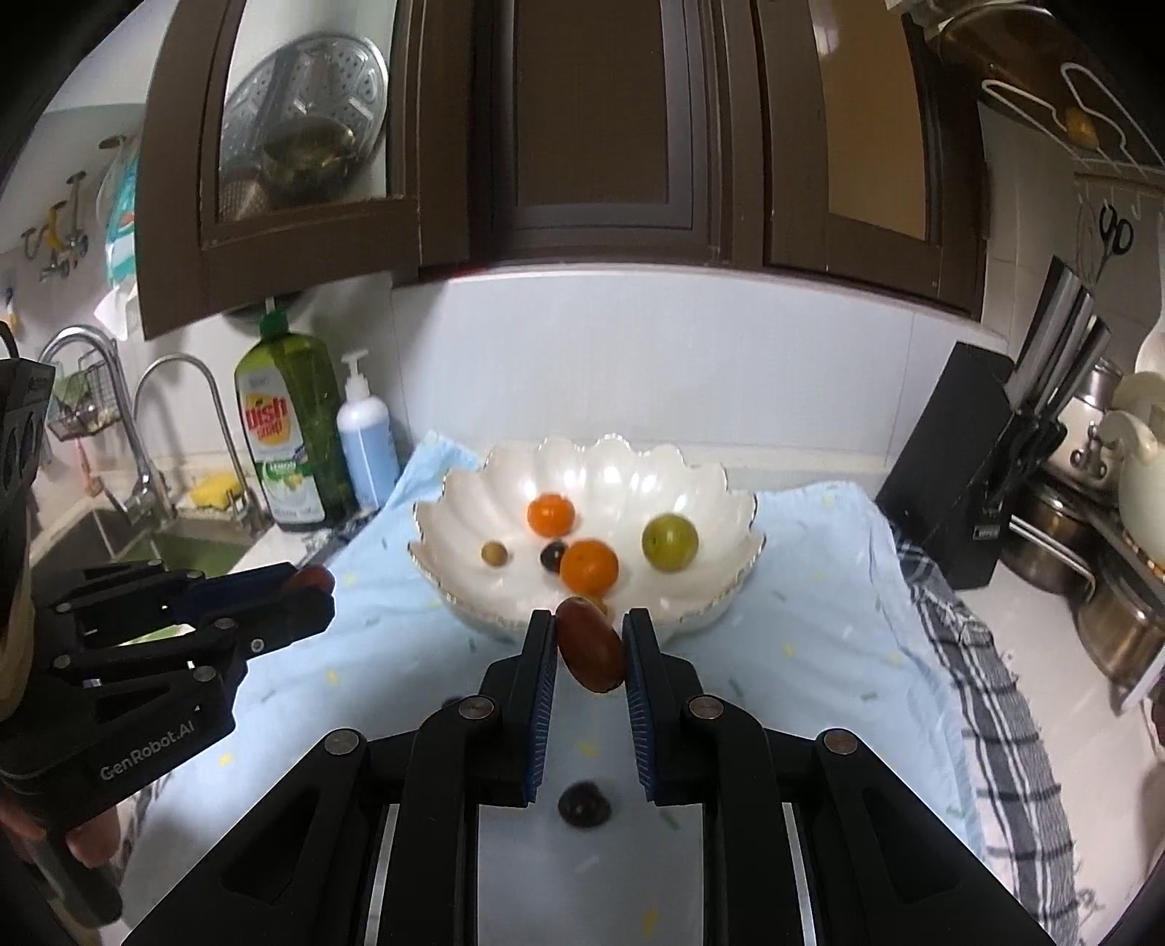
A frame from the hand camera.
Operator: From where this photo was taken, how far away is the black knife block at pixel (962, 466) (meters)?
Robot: 0.307 meters.
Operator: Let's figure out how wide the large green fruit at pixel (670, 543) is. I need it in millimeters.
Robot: 48 millimeters.
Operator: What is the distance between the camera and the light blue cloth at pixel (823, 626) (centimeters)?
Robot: 31.8 centimeters.
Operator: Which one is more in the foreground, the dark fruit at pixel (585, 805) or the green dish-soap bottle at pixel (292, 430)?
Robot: The dark fruit.
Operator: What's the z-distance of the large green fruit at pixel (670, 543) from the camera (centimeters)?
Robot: 35.9 centimeters.
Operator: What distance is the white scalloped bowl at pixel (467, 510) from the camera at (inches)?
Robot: 16.2 inches.
